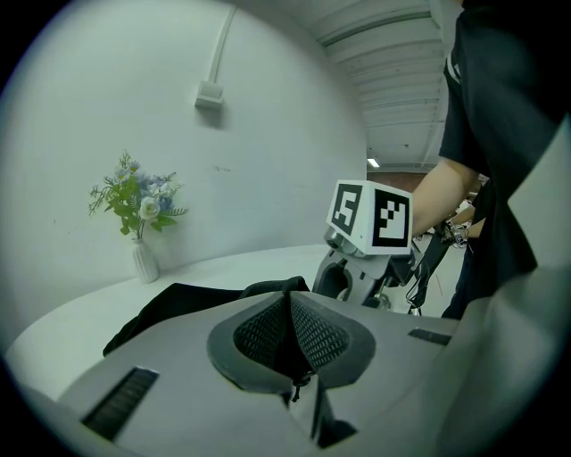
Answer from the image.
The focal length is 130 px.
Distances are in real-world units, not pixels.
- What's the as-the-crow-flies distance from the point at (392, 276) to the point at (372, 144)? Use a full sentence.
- The actual distance between the point at (392, 276) and the point at (372, 144) is close to 166.9 in.
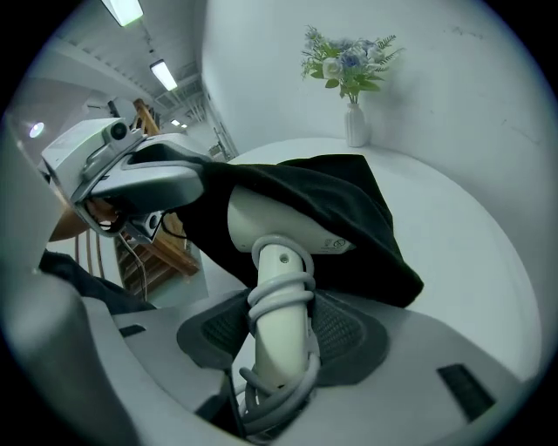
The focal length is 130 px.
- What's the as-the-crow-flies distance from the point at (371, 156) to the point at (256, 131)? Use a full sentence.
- The actual distance between the point at (371, 156) and the point at (256, 131) is close to 47.0 in.
